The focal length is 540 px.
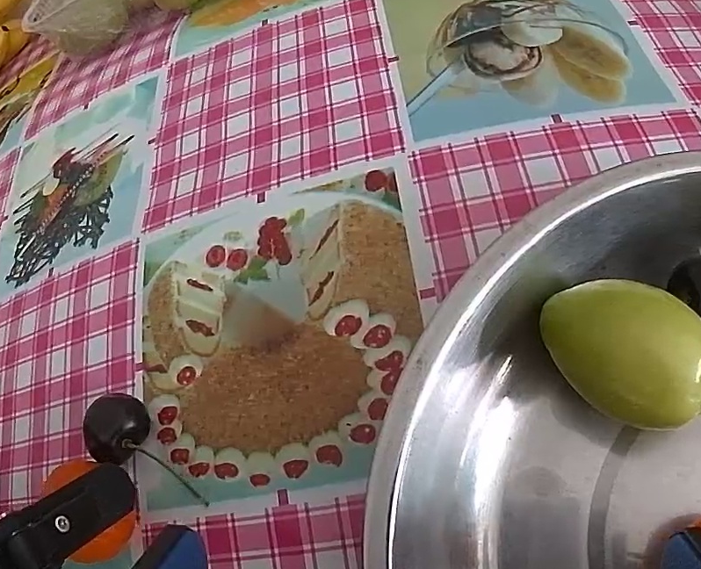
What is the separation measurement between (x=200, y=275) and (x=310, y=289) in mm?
49

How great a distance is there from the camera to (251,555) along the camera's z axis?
0.157 metres

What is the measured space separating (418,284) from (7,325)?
214 mm

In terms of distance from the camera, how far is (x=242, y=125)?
24.4 cm

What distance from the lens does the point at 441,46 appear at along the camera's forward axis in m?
0.231

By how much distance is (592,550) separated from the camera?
12.8 centimetres

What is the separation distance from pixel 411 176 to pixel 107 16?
254 mm

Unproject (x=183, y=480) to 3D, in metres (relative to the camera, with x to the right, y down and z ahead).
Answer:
(-0.061, 0.066, 0.175)

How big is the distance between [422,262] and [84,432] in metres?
0.137

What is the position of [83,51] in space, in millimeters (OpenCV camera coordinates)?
(-192, -171, 324)

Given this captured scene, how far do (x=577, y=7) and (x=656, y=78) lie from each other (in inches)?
2.35

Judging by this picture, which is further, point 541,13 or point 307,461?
point 541,13

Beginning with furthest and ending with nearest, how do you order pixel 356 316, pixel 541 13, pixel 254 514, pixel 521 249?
pixel 541 13, pixel 356 316, pixel 254 514, pixel 521 249

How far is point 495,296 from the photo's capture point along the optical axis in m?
0.141

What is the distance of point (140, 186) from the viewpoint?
0.249 m

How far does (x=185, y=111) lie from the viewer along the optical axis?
26.1 centimetres

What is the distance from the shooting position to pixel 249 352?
18.9cm

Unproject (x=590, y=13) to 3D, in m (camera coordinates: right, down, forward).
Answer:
(0.108, -0.137, 0.220)

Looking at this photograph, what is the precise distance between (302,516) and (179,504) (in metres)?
0.048

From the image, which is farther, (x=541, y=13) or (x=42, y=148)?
(x=42, y=148)

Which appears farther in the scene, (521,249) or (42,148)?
(42,148)

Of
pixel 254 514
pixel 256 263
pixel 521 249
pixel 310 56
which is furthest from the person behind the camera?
pixel 310 56

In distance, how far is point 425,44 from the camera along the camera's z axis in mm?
234
